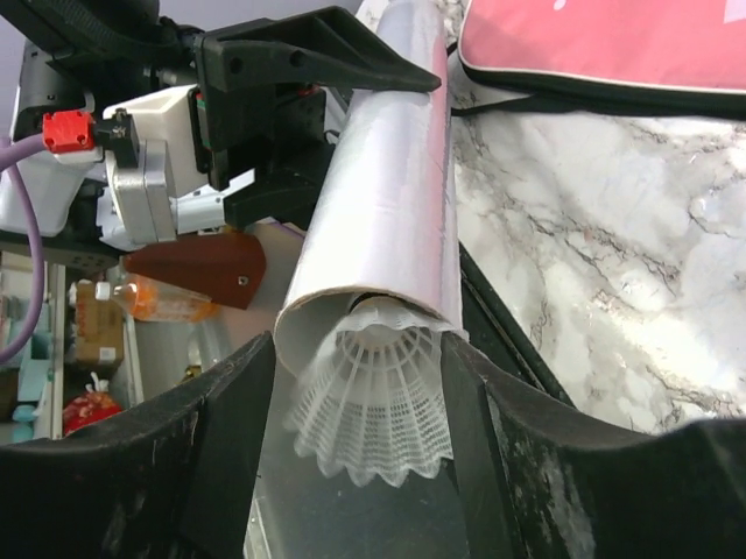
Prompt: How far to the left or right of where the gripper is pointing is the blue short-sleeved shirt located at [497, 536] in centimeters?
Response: There isn't a blue short-sleeved shirt in this view.

